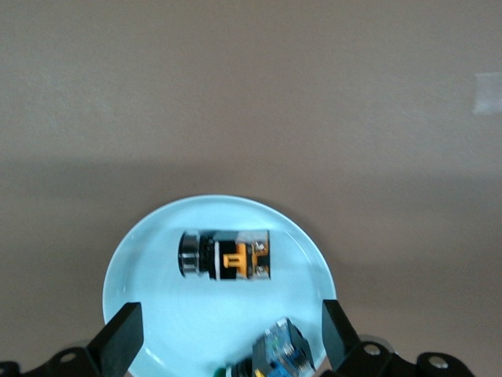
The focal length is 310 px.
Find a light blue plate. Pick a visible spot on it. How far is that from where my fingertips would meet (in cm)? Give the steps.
Where the fingertips would meet: pixel (234, 307), depth ≈ 16.4 cm
Light blue plate: pixel (202, 323), depth ≈ 25.7 cm
Ahead = object depth − fingertip depth = 25.7 − 16.4 = 9.3 cm
Right of the fingertips ≈ -3.3 cm
Down from the fingertips ≈ 5.0 cm
Total distance = √(ahead² + right² + down²) = √(9.3² + (-3.3)² + 5.0²) = 11.1 cm
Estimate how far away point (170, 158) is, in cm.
24.0
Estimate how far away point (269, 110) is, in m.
0.232
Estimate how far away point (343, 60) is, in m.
0.225
